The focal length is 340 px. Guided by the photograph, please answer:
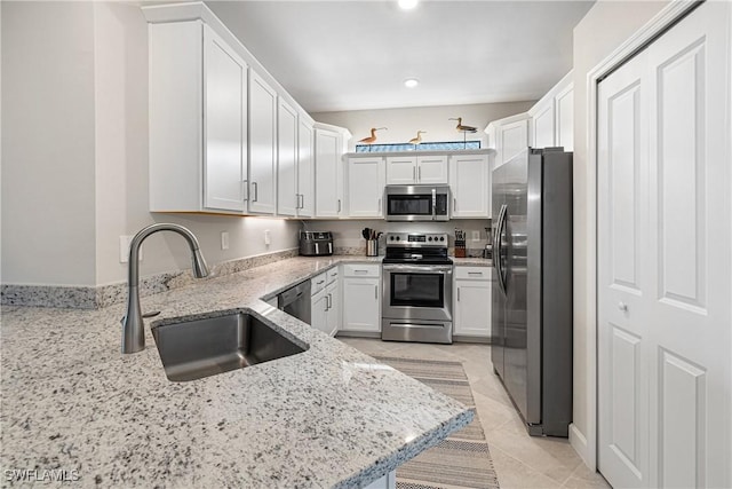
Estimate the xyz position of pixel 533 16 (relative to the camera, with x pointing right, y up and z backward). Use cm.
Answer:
(119, 161, -238)

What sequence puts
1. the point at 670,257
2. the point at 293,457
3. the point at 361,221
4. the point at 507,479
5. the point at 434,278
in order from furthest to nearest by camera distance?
the point at 361,221 → the point at 434,278 → the point at 507,479 → the point at 670,257 → the point at 293,457

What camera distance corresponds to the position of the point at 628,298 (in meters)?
1.49

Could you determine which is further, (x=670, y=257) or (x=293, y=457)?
(x=670, y=257)

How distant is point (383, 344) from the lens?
3.62 meters

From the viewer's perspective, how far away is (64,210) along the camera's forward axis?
1570mm

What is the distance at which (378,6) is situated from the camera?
227 cm

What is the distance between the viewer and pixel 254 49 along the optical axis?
2869mm

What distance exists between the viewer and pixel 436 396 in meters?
0.73

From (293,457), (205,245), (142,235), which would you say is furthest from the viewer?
(205,245)

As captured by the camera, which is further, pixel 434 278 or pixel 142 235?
pixel 434 278

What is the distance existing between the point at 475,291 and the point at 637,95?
93.1 inches

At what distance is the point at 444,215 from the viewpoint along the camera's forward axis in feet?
12.6

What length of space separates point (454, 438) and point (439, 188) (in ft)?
8.58

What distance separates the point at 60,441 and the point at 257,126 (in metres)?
2.18

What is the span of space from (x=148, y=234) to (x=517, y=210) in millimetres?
2046

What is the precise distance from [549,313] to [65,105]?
2721mm

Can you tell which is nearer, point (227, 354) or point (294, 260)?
point (227, 354)

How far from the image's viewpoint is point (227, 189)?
2.02 m

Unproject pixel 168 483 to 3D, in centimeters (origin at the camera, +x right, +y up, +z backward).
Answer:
(-27, -33, -47)

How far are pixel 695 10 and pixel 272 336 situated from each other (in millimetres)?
1863

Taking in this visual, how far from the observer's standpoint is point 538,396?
2.02 meters

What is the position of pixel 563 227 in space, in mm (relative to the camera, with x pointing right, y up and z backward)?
(1140, 99, -1944)
